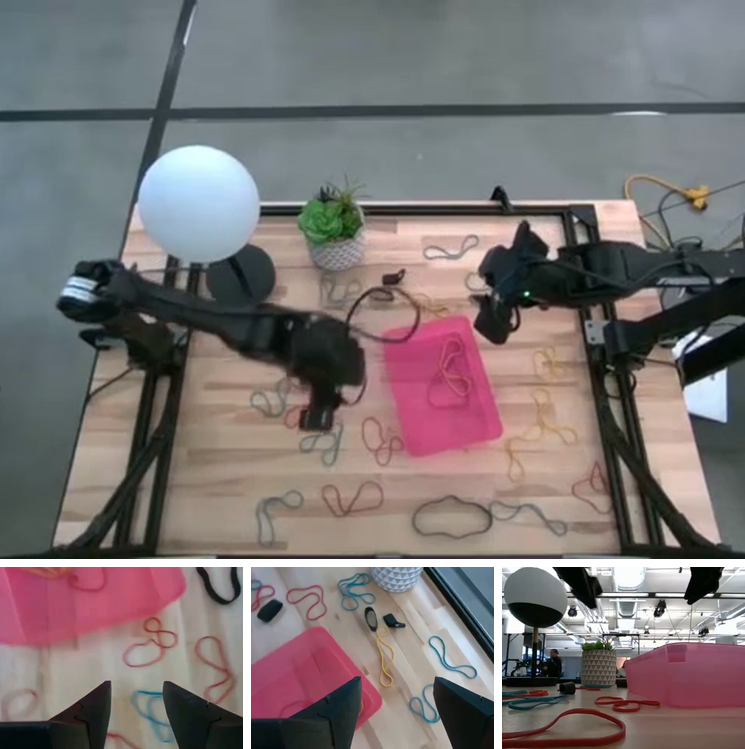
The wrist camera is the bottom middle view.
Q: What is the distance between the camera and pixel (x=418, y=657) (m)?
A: It's 0.366 metres away.
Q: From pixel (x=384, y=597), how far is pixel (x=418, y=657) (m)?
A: Estimated: 0.174 metres.
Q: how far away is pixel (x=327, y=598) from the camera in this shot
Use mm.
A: It's about 401 millimetres away.
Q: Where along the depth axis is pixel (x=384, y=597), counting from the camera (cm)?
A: The camera is 41.1 centimetres from pixel (x=384, y=597).
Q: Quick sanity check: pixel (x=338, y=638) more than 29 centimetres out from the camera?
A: yes
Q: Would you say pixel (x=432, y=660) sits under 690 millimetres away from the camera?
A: yes
